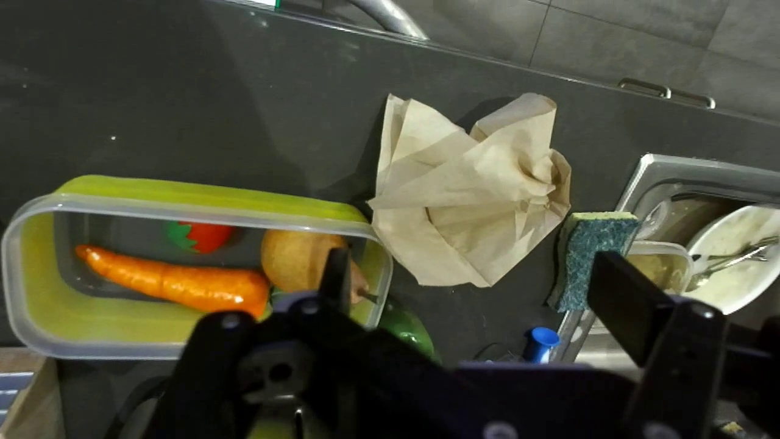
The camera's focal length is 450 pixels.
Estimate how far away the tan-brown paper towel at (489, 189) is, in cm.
34.0
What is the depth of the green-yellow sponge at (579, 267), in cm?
45.8
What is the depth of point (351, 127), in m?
0.343
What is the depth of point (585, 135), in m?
0.401
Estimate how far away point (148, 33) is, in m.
0.283
